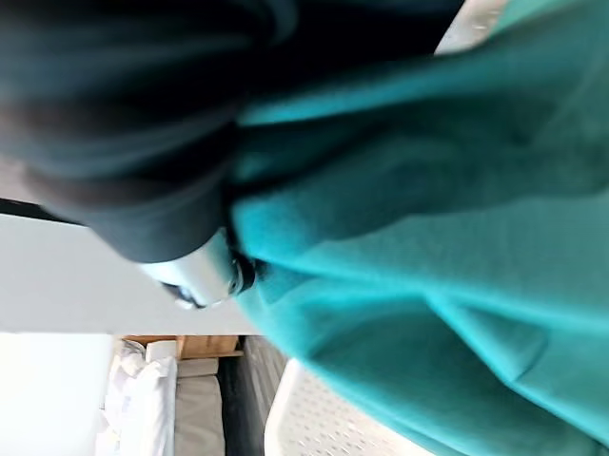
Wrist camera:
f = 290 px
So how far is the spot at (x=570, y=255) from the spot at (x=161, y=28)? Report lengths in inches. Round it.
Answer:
3in
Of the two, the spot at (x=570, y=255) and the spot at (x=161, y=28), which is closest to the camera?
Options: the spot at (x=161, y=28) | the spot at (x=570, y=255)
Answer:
the spot at (x=161, y=28)
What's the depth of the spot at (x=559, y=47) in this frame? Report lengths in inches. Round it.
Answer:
2in
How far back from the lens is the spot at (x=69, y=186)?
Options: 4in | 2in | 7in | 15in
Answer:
2in
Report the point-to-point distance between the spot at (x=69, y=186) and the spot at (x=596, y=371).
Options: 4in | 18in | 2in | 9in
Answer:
4in
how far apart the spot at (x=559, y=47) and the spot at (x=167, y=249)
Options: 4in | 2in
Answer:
4in
